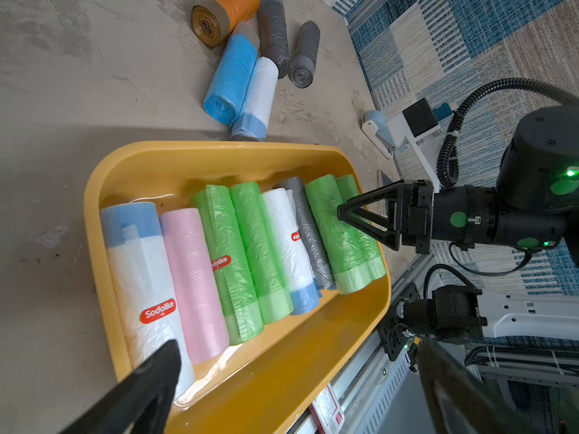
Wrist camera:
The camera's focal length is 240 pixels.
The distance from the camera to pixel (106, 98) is 0.251m.
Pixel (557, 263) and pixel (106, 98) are 0.919m apart.
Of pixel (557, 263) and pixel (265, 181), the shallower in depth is pixel (265, 181).
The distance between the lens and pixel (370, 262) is 0.340m.
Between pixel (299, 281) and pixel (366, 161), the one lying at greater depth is pixel (366, 161).
